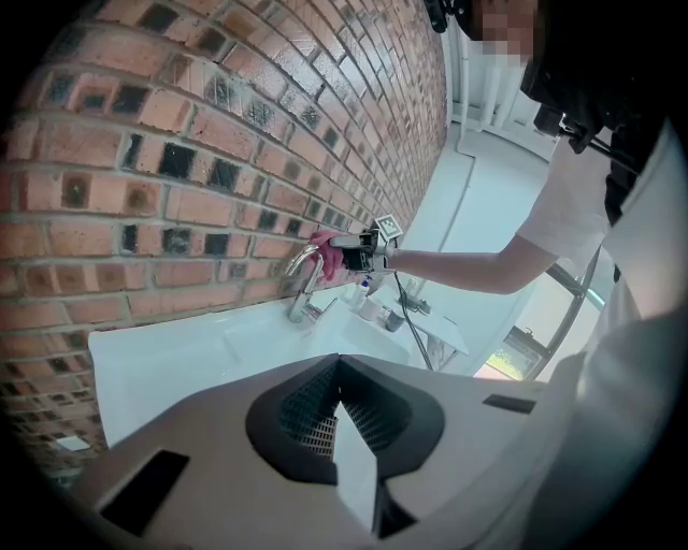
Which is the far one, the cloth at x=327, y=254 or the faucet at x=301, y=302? the faucet
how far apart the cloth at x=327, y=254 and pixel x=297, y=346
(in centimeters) 27.5 cm
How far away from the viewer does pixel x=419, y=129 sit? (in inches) 26.3 in
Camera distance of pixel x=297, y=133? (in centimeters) 26.1 cm
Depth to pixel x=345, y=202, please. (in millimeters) 517 mm
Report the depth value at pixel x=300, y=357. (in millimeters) 406 mm
